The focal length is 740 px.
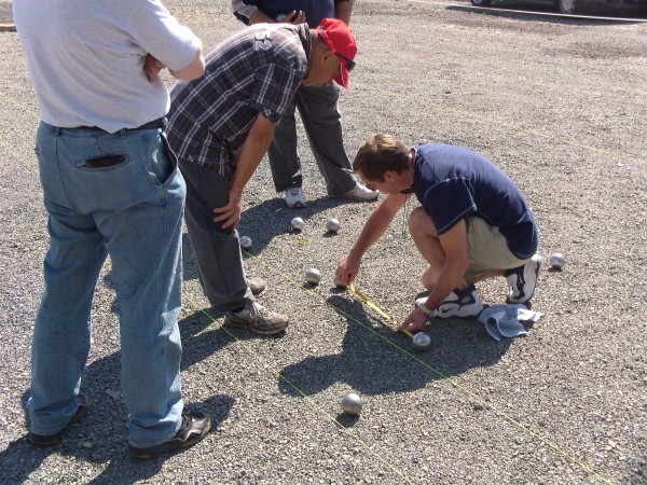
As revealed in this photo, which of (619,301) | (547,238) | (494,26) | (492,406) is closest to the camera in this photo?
(492,406)

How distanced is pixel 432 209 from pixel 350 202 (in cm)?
214

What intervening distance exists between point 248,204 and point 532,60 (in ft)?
20.3

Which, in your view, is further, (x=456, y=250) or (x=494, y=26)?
(x=494, y=26)

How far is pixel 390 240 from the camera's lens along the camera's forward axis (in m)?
5.16

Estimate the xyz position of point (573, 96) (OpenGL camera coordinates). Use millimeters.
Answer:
(2845, 1665, -8484)

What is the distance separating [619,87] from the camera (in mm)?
8922

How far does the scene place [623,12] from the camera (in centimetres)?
1509

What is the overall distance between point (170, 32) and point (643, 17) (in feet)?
47.6

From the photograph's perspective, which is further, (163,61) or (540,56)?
(540,56)

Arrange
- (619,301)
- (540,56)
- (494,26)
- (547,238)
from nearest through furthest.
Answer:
(619,301) < (547,238) < (540,56) < (494,26)

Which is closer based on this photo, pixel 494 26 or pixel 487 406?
pixel 487 406

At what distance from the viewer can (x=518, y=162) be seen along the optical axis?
6.49 metres

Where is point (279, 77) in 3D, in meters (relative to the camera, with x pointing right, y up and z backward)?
(-0.20, 0.75, -3.38)

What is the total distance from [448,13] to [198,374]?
42.7 feet

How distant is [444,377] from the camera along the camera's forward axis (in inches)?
143

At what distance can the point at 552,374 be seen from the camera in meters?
3.63

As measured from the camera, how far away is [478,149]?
683 cm

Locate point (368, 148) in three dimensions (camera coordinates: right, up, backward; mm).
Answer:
(222, 467, -3688)

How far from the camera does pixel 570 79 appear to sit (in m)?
9.34

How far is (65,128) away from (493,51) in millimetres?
9588

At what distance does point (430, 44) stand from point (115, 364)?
9250 millimetres

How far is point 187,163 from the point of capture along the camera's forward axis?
367 cm
